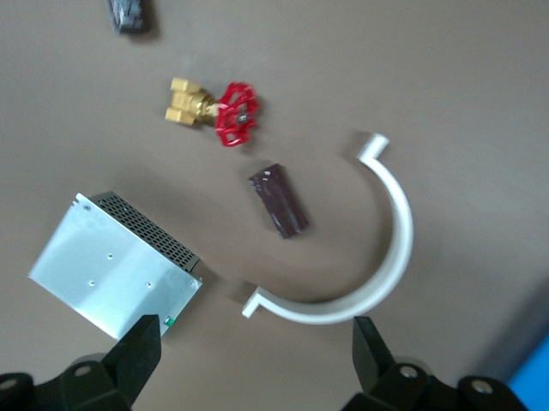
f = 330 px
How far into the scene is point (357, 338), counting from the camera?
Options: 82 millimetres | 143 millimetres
143 millimetres
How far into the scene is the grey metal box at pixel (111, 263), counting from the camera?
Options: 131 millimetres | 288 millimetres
288 millimetres
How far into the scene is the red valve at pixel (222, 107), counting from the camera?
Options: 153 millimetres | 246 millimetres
246 millimetres
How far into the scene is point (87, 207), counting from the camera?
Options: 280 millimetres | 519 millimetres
280 millimetres
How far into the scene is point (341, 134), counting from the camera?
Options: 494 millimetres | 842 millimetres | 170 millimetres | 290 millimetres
290 millimetres
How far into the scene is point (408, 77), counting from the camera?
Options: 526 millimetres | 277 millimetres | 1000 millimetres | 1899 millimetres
277 millimetres
